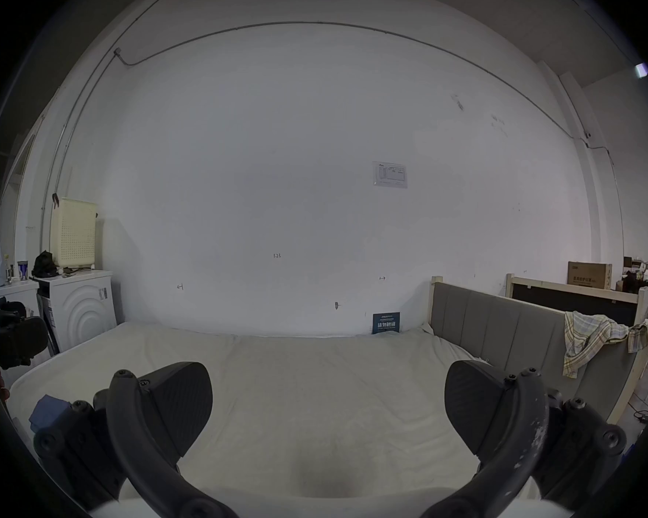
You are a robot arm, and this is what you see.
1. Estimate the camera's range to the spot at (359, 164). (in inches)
46.0
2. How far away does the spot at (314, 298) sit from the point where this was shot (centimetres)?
116.7
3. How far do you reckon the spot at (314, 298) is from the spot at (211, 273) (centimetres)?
63.1
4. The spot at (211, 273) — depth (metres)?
1.121
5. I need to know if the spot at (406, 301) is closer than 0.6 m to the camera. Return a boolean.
false
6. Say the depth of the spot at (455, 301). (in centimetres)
89.7
